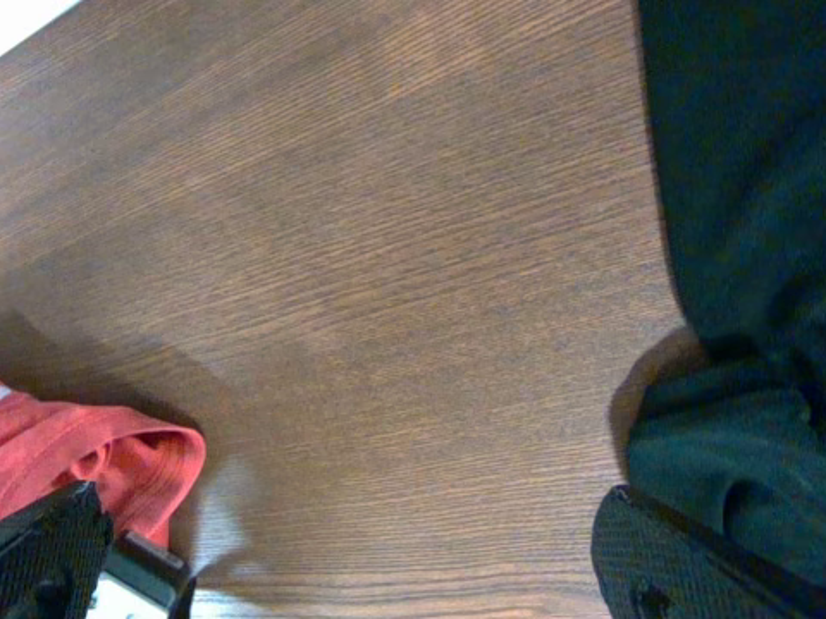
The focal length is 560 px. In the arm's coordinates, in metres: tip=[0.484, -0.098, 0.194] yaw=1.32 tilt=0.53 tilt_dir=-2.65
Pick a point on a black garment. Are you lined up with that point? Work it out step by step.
Black garment: pixel (764, 449)
Where the gripper would land: (497, 359)
Offset right in the image ≈ 0.109 m
Offset up in the image ≈ -0.028 m
Image right, in the arm's axes = (cos(yaw), sin(yaw)) = (cos(1.32), sin(1.32)) = (0.248, 0.969)
Image up, in the arm's axes = (-sin(yaw), cos(yaw)) = (-0.969, 0.248)
Move = offset right · image right + offset up · image up = 0.109 · (0.248, 0.969) + (-0.028) · (-0.969, 0.248) = (0.054, 0.099) m
New position = tip + move = (0.484, -0.098) + (0.054, 0.099) = (0.538, 0.001) m
Distance to move = √(0.054² + 0.099²) = 0.113 m
Lined up (within 0.02 m)? 0.113 ≥ 0.02, so no
